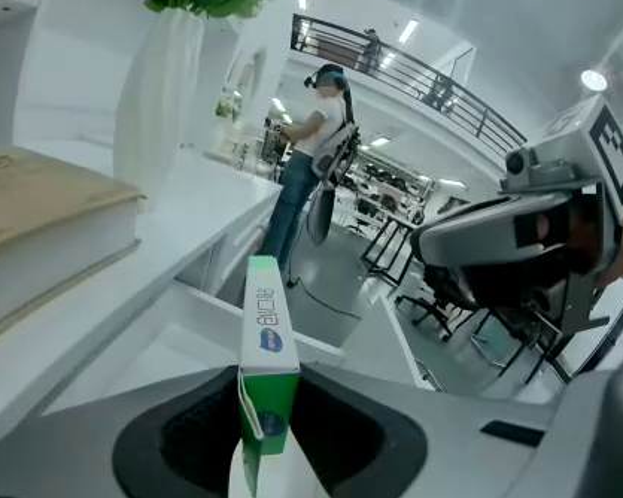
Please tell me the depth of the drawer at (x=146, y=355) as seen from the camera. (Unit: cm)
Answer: It's roughly 23.9cm from the lens.
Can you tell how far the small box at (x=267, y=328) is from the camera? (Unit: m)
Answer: The depth is 0.103m.
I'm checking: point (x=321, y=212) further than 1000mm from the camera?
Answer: Yep.
